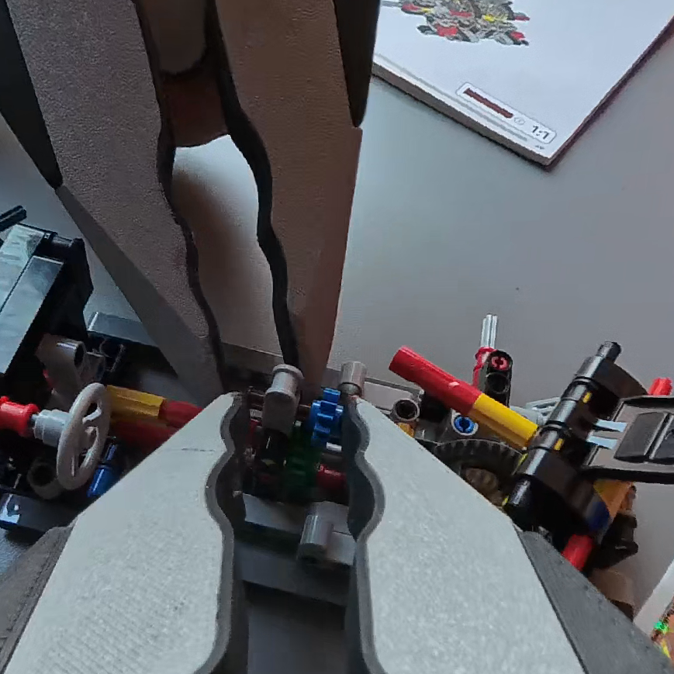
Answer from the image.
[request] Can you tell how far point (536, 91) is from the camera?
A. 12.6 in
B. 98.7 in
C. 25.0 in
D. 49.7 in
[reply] A
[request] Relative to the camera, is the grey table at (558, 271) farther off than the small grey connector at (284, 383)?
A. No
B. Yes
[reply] B
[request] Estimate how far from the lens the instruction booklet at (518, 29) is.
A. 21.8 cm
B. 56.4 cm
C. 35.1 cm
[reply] C
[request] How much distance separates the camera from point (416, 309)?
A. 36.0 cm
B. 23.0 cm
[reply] B
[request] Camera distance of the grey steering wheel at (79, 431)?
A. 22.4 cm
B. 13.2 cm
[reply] B
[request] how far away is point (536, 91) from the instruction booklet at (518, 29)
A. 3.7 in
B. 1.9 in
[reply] B
